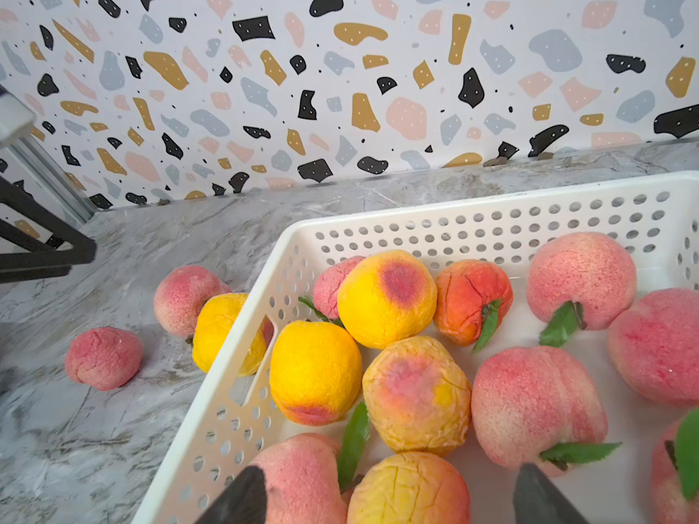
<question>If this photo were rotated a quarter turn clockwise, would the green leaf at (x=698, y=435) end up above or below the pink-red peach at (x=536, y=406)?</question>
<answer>below</answer>
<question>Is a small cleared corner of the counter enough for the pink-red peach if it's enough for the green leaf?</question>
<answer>no</answer>
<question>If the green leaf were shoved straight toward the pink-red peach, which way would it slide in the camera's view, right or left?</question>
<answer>left</answer>
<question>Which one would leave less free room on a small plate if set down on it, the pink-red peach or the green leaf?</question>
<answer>the pink-red peach</answer>
